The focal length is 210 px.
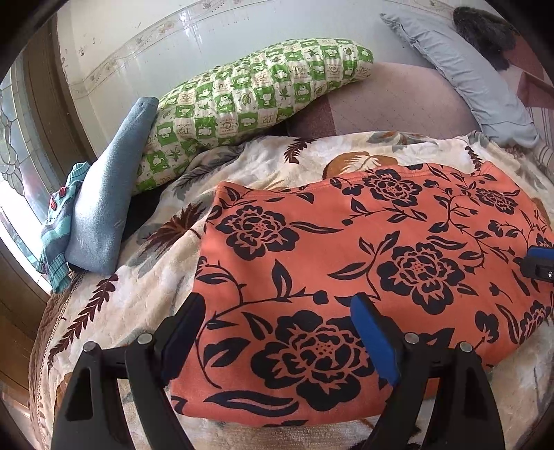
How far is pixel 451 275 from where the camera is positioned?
12.1 centimetres

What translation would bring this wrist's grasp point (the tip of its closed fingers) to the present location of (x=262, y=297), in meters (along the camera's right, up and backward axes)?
(-0.010, -0.008, -0.019)

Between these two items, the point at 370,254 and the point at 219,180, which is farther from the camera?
the point at 219,180

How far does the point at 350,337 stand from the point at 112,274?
0.321 m

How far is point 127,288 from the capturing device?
224mm

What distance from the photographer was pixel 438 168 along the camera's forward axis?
23.1 cm

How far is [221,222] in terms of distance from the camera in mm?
210

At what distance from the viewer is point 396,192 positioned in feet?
0.728

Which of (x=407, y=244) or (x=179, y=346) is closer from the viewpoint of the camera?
(x=179, y=346)

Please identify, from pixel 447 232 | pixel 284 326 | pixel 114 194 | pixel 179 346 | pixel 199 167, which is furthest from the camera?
pixel 199 167

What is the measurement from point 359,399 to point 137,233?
0.363 m

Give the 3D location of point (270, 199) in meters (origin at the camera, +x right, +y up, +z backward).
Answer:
(-0.006, 0.043, -0.237)

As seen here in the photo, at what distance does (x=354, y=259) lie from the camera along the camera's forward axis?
0.162 meters

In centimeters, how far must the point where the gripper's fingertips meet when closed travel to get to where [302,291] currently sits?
2.9

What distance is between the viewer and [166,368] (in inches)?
2.39

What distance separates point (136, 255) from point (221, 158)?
0.236 m

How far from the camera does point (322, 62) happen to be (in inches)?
11.61

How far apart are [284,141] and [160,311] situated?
37.0 cm

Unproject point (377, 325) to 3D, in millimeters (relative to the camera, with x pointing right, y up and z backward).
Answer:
(43, -37, -78)

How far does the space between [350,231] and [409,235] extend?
5.7 cm

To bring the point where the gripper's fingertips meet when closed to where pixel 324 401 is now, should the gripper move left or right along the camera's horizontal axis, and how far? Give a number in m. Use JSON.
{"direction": "right", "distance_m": 0.025}

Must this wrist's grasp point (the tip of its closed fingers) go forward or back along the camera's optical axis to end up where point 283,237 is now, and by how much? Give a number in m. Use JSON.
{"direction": "forward", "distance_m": 0.059}

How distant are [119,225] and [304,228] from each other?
28.2 cm

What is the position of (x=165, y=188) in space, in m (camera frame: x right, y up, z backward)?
(-0.218, 0.098, -0.372)

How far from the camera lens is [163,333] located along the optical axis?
0.074 m

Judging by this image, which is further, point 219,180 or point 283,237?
point 219,180

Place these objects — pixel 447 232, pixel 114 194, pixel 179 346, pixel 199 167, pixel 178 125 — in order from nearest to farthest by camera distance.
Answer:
pixel 179 346
pixel 447 232
pixel 114 194
pixel 178 125
pixel 199 167
